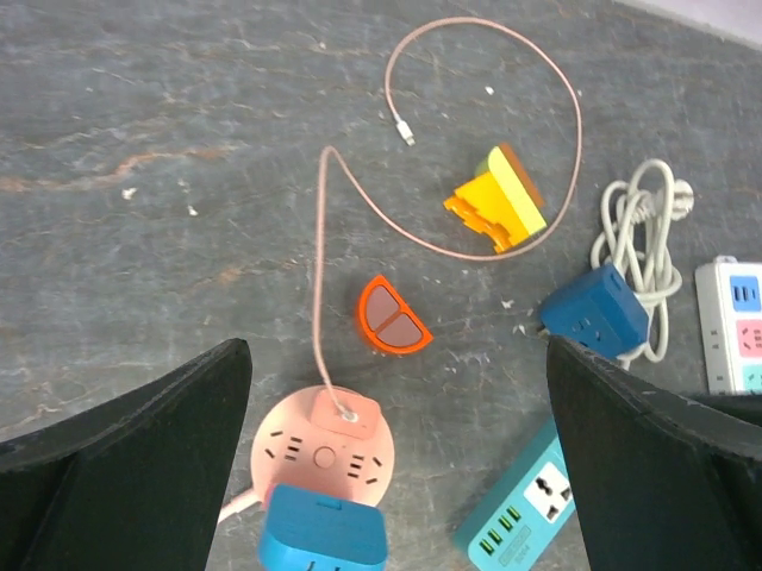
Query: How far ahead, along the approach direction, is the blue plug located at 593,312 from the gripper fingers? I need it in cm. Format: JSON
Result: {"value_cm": 15.1}
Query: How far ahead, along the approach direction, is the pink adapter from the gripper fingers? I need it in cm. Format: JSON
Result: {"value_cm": 5.8}
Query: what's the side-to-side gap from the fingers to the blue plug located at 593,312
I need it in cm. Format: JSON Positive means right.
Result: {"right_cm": 14.7}
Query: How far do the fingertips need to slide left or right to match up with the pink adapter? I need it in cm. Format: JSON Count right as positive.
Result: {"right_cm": -5.6}
